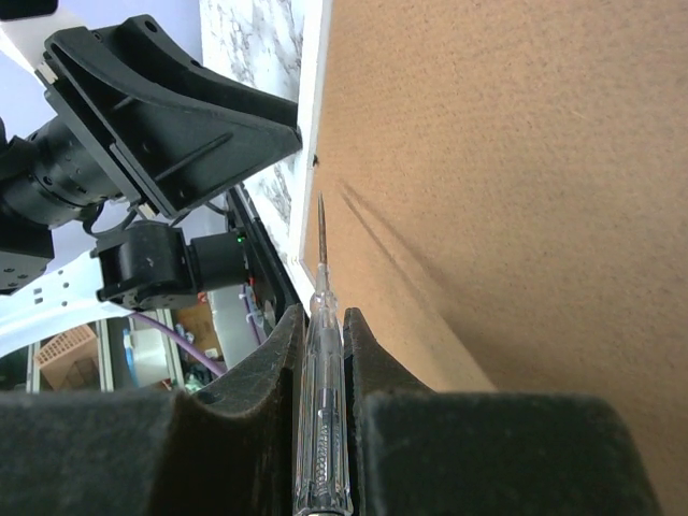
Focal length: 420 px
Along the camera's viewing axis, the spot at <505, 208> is 115 mm out.
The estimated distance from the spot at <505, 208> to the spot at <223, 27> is 424 mm.
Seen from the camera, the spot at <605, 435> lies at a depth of 31 mm.
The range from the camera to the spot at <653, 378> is 88 mm.
